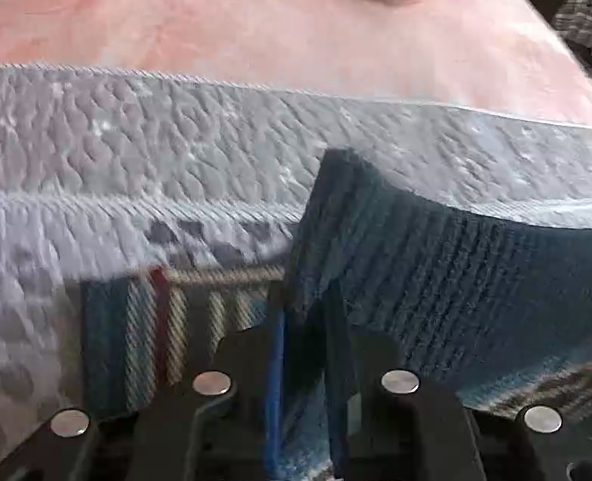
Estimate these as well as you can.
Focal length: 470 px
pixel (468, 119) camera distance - 527mm.
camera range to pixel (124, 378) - 262mm.
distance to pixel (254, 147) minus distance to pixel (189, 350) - 109mm.
